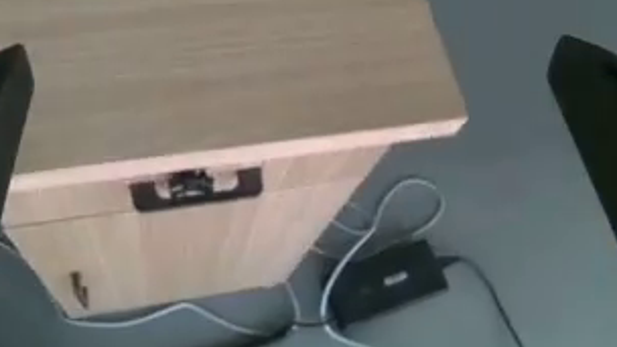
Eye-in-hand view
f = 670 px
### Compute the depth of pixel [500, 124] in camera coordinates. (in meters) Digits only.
1.42

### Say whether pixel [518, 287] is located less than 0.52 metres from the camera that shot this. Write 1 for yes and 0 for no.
0

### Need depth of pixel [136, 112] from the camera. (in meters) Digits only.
0.44

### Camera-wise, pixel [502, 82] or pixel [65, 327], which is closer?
pixel [65, 327]

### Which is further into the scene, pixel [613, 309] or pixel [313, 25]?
pixel [613, 309]

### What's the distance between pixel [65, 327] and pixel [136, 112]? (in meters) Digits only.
0.77

